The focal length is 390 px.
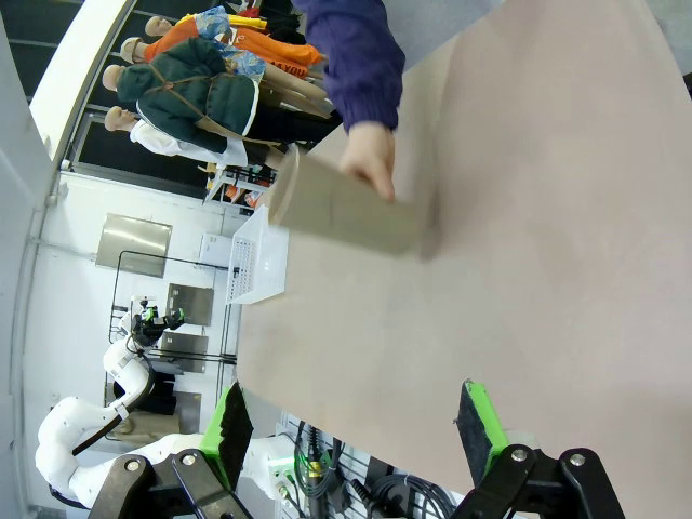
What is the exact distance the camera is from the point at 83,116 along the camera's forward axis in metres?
3.574

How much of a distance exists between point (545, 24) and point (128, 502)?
51.6 centimetres

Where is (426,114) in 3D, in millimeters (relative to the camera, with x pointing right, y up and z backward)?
(107, 225, -524)

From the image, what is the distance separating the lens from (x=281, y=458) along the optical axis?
0.953 metres

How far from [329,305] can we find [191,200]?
4.031 m

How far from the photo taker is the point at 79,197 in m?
3.501

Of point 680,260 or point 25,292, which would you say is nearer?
point 680,260

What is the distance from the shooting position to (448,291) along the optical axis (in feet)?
1.446

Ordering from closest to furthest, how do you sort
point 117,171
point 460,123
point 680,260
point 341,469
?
point 680,260, point 460,123, point 341,469, point 117,171

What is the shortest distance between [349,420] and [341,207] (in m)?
0.333

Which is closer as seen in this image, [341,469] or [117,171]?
[341,469]

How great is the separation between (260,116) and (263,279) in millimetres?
1368

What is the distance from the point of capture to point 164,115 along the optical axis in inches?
70.34

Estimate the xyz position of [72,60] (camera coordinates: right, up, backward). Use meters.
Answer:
(-3.105, 2.355, -3.112)

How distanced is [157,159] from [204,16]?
2624mm

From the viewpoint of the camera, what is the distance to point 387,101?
1.491 feet

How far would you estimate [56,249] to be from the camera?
3.287 m

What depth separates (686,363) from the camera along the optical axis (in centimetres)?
20.3

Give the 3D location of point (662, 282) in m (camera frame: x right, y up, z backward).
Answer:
(0.235, -0.009, -0.231)

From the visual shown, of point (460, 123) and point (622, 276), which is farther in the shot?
point (460, 123)

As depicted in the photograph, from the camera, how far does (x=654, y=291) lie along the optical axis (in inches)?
9.30

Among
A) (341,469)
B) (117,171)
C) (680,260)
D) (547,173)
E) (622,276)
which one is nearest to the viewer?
(680,260)

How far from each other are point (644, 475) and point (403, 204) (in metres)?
0.381
